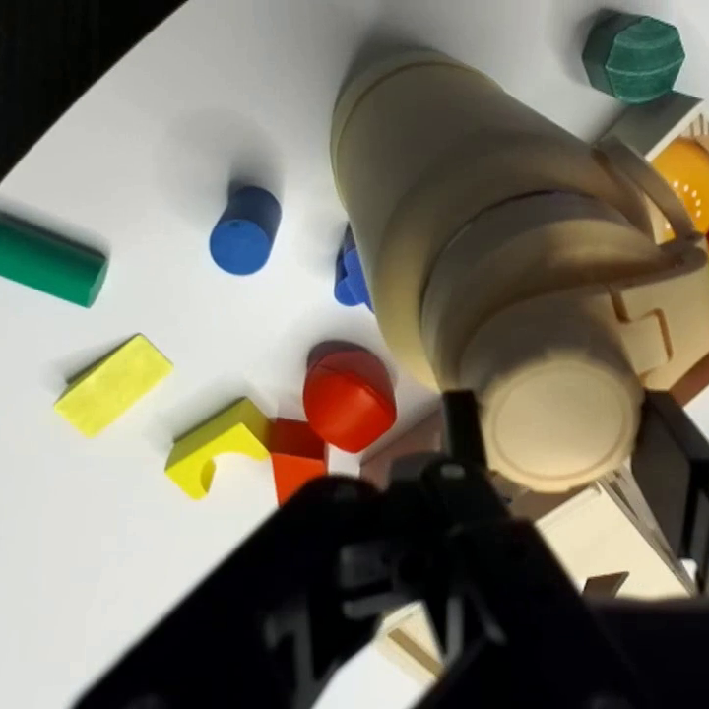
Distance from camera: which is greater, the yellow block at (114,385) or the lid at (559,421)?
That would be the yellow block.
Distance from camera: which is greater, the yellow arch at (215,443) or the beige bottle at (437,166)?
That would be the yellow arch.
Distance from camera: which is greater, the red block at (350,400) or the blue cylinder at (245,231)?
That would be the red block.
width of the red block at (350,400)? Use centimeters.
I'd say 5.4 centimeters.
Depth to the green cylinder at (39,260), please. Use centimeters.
Somewhere near 39.0 centimeters.
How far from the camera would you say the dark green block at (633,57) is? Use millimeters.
Maybe 348 millimeters.
